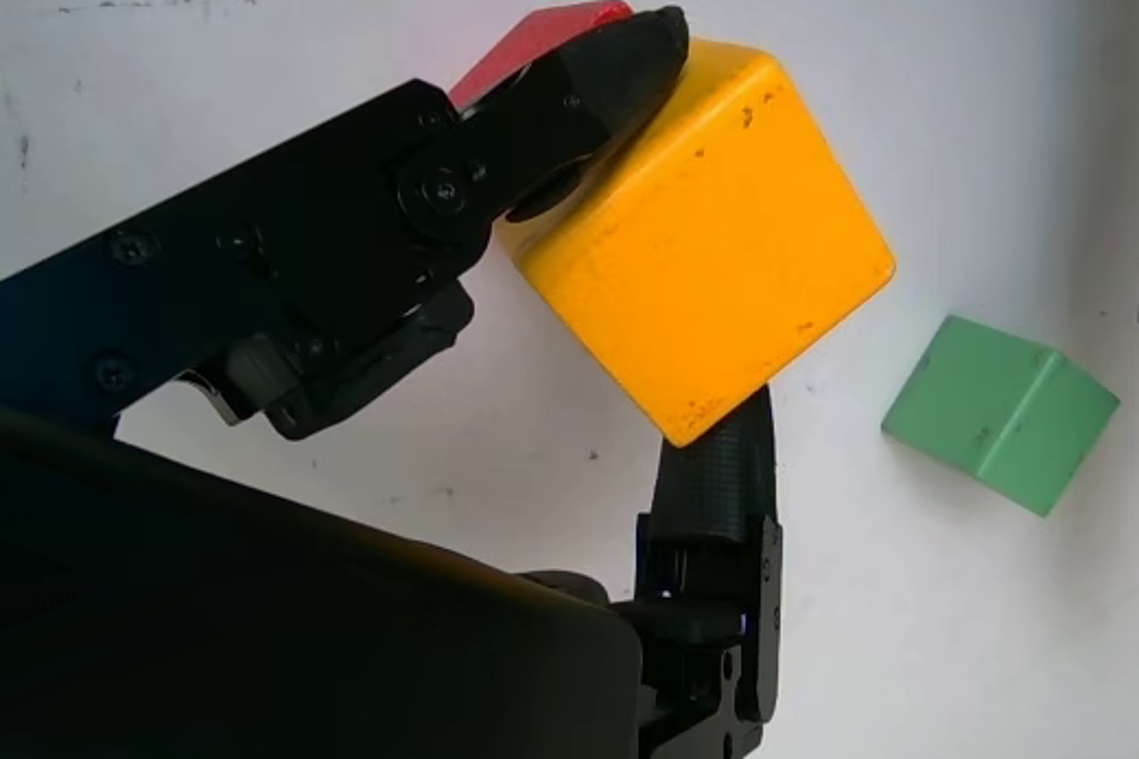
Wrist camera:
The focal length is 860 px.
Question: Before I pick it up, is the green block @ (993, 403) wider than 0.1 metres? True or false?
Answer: False.

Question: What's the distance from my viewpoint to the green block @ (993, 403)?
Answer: 284 millimetres.

